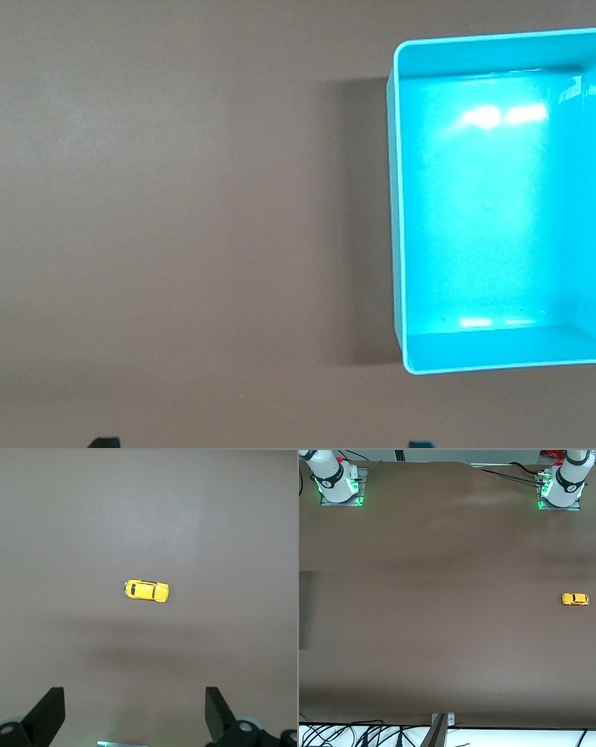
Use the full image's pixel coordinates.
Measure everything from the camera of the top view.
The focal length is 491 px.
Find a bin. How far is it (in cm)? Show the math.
Location: (399, 210)
Endpoints: (521, 33), (532, 366)
Span in the image = sqrt((532 - 521)**2 + (366 - 33)**2) = 333 px
Real span ~ 32.8 cm
Depth = focal length * real span / span in the image = 491 * 32.8 / 333 = 48.4 cm
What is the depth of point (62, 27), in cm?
53.9
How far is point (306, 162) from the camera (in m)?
0.564
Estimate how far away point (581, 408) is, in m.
0.616
